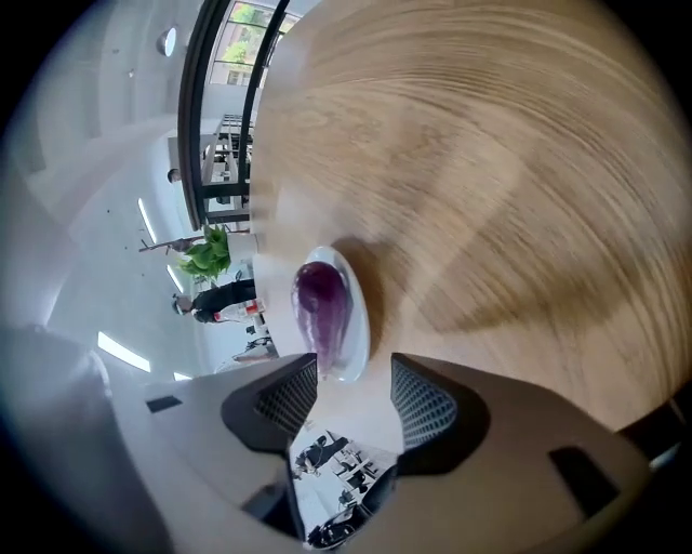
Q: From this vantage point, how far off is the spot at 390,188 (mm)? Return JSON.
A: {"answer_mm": 90}
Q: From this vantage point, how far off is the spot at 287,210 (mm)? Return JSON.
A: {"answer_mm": 225}
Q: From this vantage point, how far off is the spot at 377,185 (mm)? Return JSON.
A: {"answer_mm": 97}
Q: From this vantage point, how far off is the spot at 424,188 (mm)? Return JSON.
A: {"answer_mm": 75}
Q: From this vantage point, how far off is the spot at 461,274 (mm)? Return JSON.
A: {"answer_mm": 71}
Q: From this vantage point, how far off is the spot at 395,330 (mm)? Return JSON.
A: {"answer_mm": 112}
